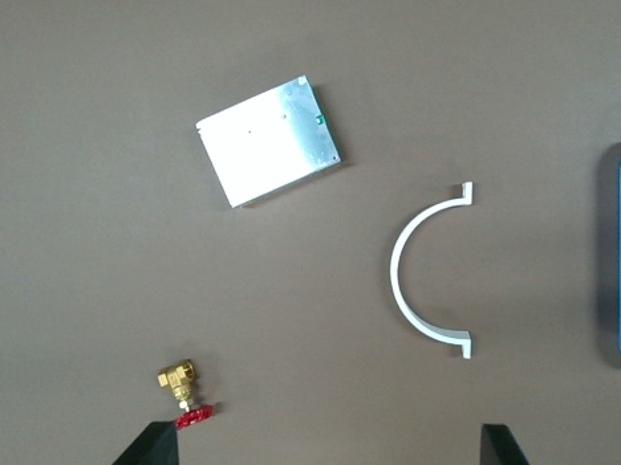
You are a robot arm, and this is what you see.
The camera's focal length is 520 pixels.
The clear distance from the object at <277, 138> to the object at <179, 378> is 20.0 cm.
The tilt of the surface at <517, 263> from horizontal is 0°.
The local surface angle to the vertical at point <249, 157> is 88°.
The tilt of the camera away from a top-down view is 8°.
